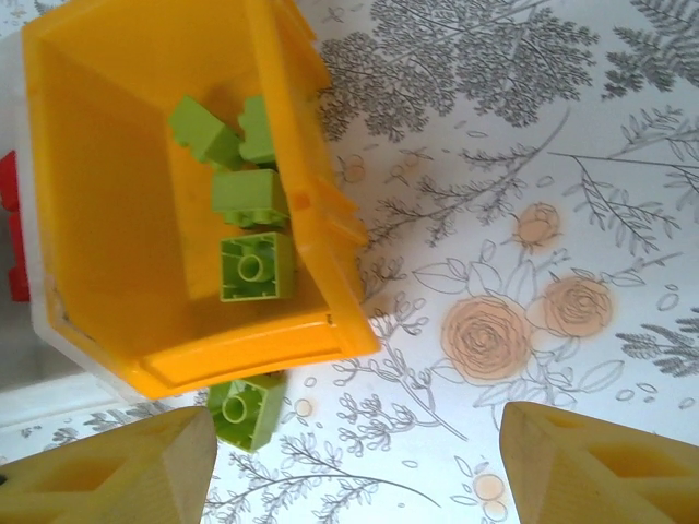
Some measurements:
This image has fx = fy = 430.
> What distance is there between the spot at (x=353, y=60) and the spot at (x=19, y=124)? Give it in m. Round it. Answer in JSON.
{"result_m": 0.16}
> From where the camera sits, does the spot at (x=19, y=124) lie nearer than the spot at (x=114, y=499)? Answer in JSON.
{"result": false}
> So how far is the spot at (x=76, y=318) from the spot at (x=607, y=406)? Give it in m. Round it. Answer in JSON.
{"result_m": 0.22}
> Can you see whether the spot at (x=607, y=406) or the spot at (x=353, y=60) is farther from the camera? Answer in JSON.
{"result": "spot at (x=353, y=60)"}
